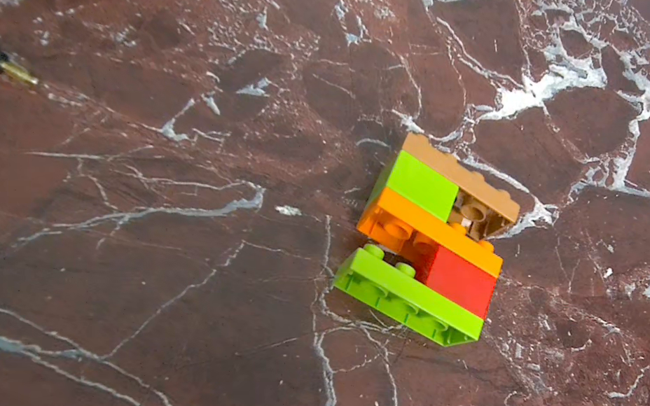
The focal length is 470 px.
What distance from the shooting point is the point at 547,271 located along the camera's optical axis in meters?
0.248

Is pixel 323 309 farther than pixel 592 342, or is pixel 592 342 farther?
pixel 592 342

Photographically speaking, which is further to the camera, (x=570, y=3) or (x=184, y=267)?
(x=570, y=3)

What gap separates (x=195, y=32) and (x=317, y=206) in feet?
0.302

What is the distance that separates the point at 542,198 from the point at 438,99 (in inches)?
3.16

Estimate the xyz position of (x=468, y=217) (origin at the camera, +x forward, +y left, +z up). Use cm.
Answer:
(22.2, -7.0, -0.7)

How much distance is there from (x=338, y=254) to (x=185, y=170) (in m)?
0.074

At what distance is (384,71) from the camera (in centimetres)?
26.2

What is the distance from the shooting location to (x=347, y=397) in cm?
20.0

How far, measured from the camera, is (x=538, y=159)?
0.891 feet

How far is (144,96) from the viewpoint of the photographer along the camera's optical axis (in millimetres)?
224

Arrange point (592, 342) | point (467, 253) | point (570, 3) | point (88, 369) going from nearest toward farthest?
point (88, 369)
point (467, 253)
point (592, 342)
point (570, 3)

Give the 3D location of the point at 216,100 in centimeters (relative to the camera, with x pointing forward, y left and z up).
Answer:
(23.2, 4.7, 4.1)

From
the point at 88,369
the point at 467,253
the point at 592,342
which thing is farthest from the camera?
the point at 592,342

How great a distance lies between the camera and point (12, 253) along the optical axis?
0.190 meters

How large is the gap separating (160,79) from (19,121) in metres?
0.055

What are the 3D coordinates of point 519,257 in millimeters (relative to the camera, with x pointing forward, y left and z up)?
(246, -108, -28)

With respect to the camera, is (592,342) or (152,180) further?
(592,342)

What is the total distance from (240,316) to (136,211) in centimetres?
5.8

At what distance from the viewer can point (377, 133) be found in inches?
9.79

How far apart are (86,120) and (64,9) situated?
4.7cm

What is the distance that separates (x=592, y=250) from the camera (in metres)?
0.261

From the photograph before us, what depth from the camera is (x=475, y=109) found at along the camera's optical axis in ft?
0.888
